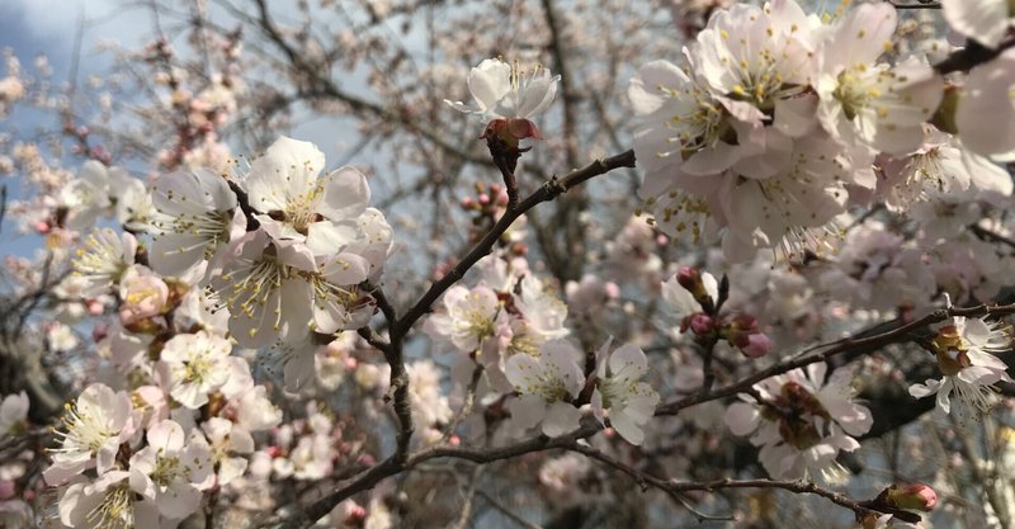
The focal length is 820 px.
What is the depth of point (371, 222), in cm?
15.0
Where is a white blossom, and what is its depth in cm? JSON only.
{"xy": [623, 391], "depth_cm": 18.7}
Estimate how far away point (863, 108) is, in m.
0.124
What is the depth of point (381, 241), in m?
0.147
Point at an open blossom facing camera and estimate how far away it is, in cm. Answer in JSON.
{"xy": [801, 421], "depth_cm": 18.8}
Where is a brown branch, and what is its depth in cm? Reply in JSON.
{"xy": [725, 483], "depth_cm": 16.4}
